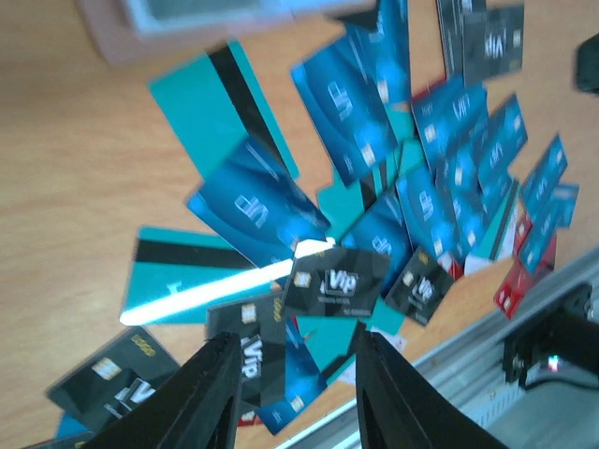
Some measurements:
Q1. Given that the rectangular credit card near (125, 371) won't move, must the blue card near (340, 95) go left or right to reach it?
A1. Left.

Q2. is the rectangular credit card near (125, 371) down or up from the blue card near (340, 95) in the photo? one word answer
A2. Down.

